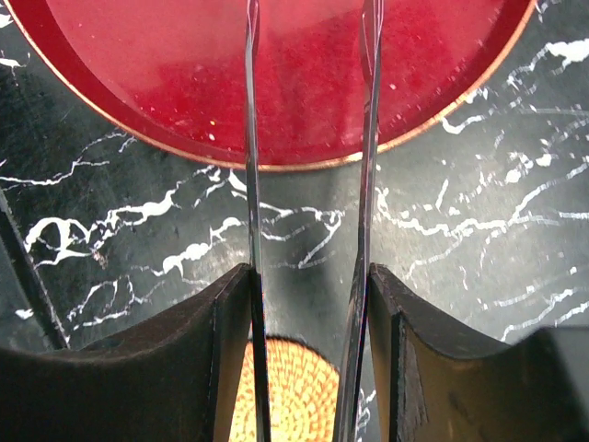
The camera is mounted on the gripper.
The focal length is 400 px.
* **pixel (x=294, y=106) depth (from camera) (centimetres):** 23
* **pixel (x=18, y=241) depth from viewpoint (centimetres):** 24
* **pixel (x=31, y=25) farther than pixel (x=224, y=354) by (centimetres):** 11
